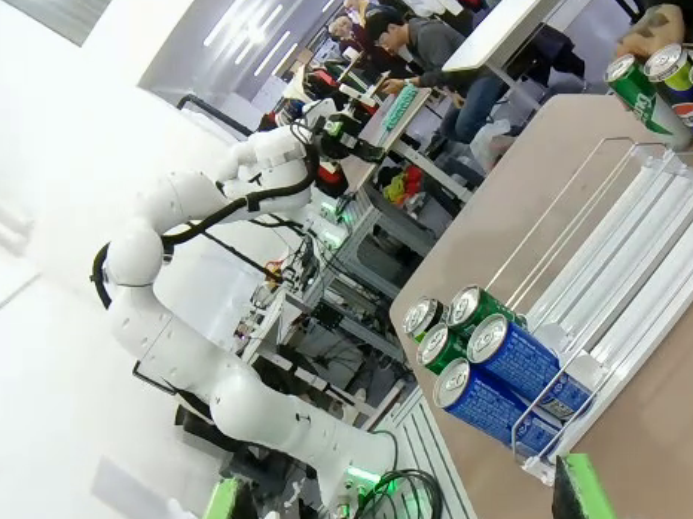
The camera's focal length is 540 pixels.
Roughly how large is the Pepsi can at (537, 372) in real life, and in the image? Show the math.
True size ~ 13.1 cm
Edges: (474, 330), (584, 404)
Apparent size = sqrt((584 - 474)**2 + (404 - 330)**2) = 133 px
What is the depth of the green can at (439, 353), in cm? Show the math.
True size ~ 4.6 cm
Edges: (429, 368), (455, 332)
Apparent size = sqrt((455 - 429)**2 + (368 - 332)**2) = 44 px
Depth = focal length * true size / apparent size = 540 * 4.6 / 44 = 56.5 cm
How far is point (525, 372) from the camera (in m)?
0.48
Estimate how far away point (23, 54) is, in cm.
286.1
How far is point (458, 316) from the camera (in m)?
0.55
